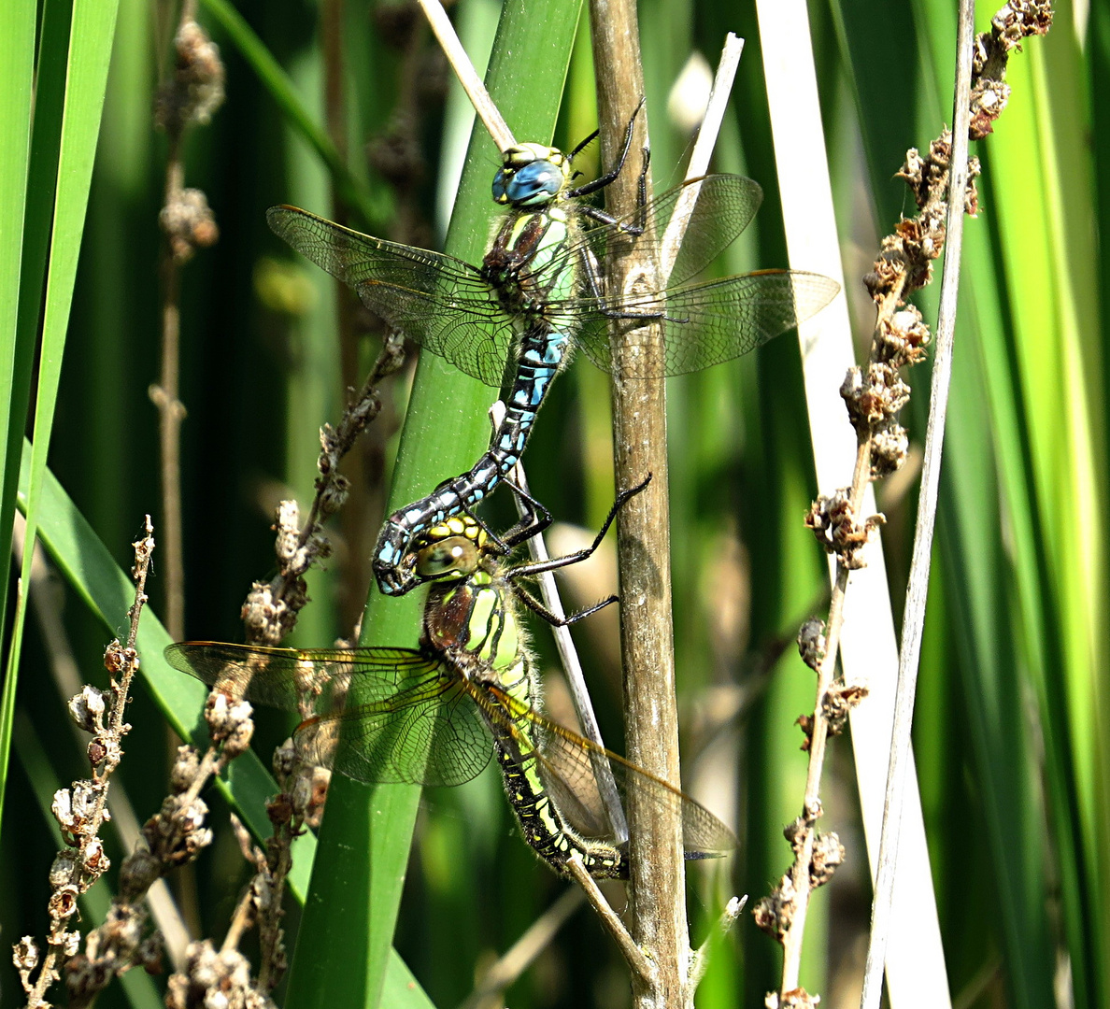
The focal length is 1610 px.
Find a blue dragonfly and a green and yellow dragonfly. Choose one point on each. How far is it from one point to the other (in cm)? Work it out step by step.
Blue dragonfly: at (555, 305), depth ≈ 21.3 cm
Green and yellow dragonfly: at (459, 703), depth ≈ 21.2 cm
Gap in the image plane ≈ 5.4 cm
Depth gap = 21.3 - 21.2 = 0.1 cm
Distance = √(gap in the image plane² + depth gap²) = √(5.4² + 0.1²) = 5.4 cm
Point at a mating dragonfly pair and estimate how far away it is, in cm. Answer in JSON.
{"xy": [444, 534], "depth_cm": 21.2}
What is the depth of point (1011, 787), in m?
0.191
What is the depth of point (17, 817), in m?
0.255
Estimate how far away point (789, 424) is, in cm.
22.5
